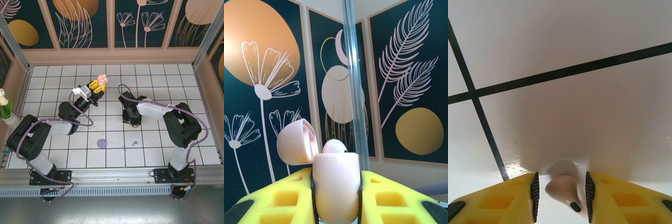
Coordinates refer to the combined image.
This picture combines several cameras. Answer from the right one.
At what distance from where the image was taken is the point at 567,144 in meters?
0.093

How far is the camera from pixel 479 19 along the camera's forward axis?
79 mm

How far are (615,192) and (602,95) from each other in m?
0.041

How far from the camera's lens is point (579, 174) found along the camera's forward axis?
3.85 inches

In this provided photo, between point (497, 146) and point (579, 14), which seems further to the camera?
point (497, 146)

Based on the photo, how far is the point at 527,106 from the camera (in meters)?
0.089

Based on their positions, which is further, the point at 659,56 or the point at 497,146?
the point at 497,146

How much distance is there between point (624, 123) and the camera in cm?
8.6

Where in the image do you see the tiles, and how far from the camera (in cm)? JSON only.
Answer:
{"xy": [595, 117], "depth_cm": 8.7}

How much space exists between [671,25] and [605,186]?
0.223 ft

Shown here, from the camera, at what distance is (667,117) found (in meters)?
0.083

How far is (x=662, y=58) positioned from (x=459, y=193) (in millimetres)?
131

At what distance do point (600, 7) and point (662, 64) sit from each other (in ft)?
0.114

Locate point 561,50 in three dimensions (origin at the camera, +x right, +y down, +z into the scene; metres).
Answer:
(0.000, -0.027, 0.079)

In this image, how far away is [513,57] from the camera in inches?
3.24

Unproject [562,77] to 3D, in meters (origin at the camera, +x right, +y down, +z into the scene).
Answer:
(0.001, -0.015, 0.083)

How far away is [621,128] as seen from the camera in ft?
0.287
